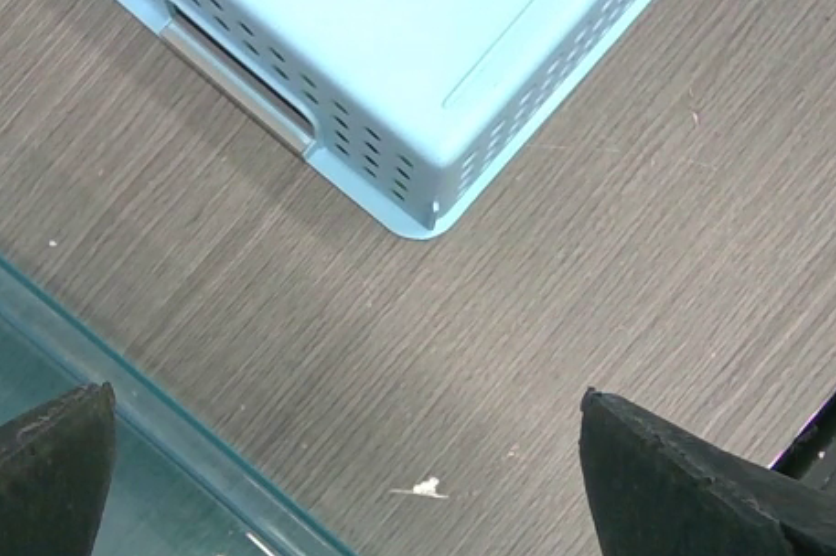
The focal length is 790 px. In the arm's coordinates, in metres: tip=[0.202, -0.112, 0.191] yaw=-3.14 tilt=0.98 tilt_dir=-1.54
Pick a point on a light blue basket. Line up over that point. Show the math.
Light blue basket: at (399, 0)
Spot straight below the gripper: (372, 398)
Gap right in the image ≈ 0.011 m
Gap up in the image ≈ 0.127 m
Image right, in the arm's axes = (cos(yaw), sin(yaw)) = (cos(-3.14), sin(-3.14)) = (-1.000, -0.002)
Image up, in the arm's axes = (-sin(yaw), cos(yaw)) = (0.002, -1.000)
Move = gap right * image right + gap up * image up = 0.011 * (-1.000, -0.002) + 0.127 * (0.002, -1.000) = (-0.011, -0.127) m
New position = tip + move = (0.202, -0.112) + (-0.011, -0.127) = (0.191, -0.239) m
Length of the move = sqrt((-0.011)^2 + (-0.127)^2) = 0.127 m
Lined up before the move (within 0.02 m)? 0.127 >= 0.02, so no
